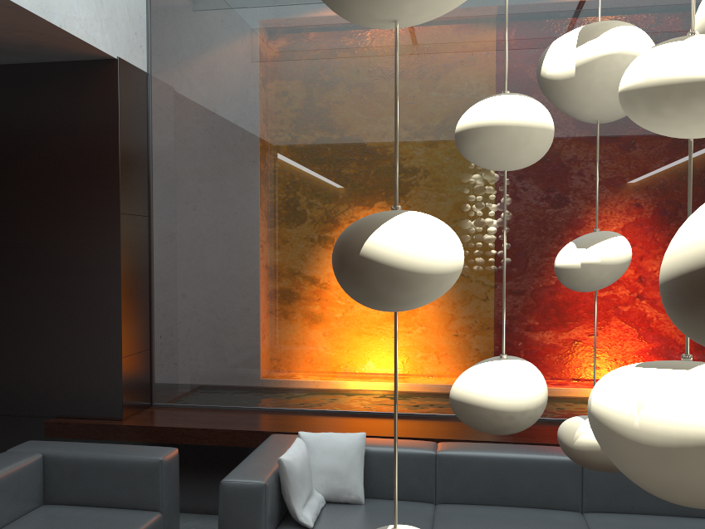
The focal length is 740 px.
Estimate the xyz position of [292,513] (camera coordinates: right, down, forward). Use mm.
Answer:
(-291, 1211, 3546)

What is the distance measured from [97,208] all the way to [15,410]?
152cm

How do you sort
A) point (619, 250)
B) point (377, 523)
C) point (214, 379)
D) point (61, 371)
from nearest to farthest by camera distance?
point (619, 250) → point (377, 523) → point (61, 371) → point (214, 379)

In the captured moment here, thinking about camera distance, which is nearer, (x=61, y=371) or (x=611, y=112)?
(x=611, y=112)

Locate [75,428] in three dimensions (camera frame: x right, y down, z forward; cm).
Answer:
(-184, 109, 482)

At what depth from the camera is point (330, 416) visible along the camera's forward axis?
504cm

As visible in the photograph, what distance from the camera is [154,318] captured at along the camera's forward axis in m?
5.33

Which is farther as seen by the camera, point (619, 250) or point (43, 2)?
point (43, 2)

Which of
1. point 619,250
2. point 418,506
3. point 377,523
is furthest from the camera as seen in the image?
point 418,506

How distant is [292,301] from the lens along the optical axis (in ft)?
16.9

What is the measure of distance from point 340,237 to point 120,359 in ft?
15.5

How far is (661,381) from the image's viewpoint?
0.42 m

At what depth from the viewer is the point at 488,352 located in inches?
195

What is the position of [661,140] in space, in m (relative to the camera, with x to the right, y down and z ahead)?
(1.97, -0.79, 4.77)

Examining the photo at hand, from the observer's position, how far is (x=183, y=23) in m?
5.26

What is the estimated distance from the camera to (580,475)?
3827mm

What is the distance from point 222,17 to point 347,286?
5.18m

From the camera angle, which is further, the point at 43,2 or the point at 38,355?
the point at 38,355

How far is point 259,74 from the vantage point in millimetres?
5175

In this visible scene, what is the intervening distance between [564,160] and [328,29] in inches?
71.8

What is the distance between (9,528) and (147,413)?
1651 millimetres

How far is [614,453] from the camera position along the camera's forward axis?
0.44 metres

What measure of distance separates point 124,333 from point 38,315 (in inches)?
24.2
